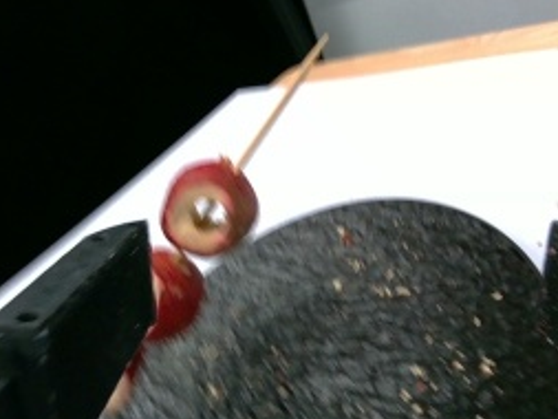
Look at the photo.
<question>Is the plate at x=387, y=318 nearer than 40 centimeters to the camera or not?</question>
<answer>yes</answer>
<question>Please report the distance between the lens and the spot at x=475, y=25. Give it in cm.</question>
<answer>roughly 158.8 centimeters</answer>
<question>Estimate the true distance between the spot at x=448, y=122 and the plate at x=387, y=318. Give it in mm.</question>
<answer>roughly 181 millimeters</answer>
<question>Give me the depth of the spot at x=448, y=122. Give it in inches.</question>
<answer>roughly 13.2 inches</answer>
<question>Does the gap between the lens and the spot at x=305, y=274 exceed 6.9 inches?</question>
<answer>yes</answer>
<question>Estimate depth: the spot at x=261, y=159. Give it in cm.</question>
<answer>roughly 45.5 centimeters</answer>
